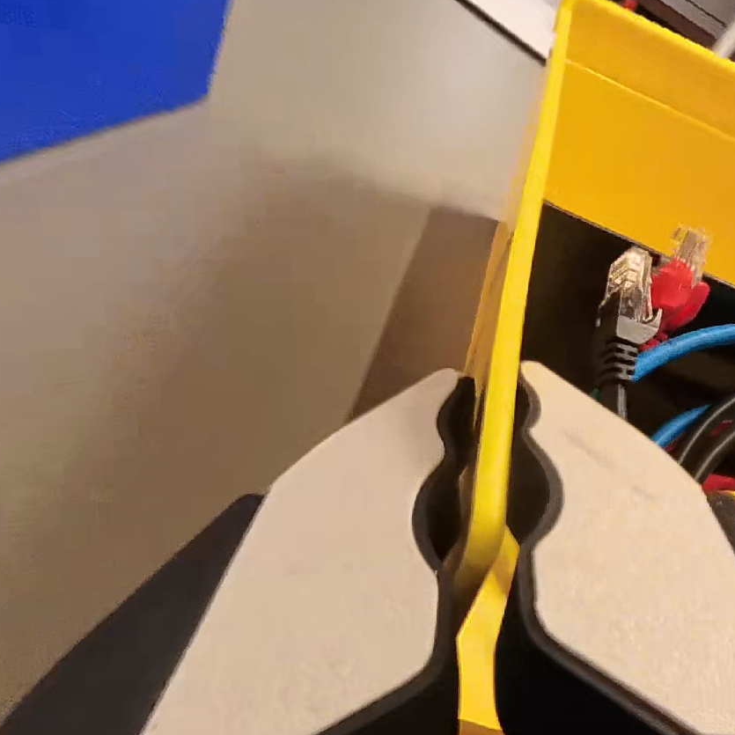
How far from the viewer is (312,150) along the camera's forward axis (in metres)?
0.345

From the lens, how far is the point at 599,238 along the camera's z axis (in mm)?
200

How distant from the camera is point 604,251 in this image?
7.98 inches

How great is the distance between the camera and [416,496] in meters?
0.094

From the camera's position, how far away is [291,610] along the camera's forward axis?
0.079m

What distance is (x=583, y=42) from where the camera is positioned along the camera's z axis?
29.2cm

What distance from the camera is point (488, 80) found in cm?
47.0

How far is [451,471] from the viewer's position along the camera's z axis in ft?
0.335

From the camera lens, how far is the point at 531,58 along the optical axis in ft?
1.718
